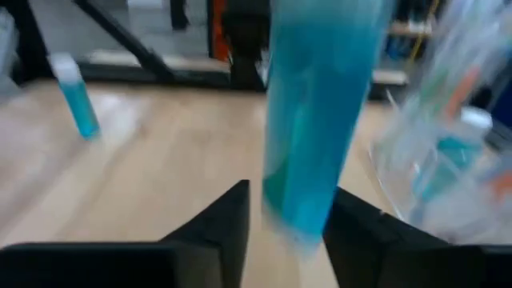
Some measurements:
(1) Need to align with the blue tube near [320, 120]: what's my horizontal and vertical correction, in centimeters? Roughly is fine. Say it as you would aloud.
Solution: Right one centimetre; up four centimetres
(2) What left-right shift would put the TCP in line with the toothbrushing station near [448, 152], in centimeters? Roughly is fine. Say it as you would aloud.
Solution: Right sixteen centimetres
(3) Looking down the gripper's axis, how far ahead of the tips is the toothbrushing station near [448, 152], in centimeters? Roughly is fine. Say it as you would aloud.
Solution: Twelve centimetres
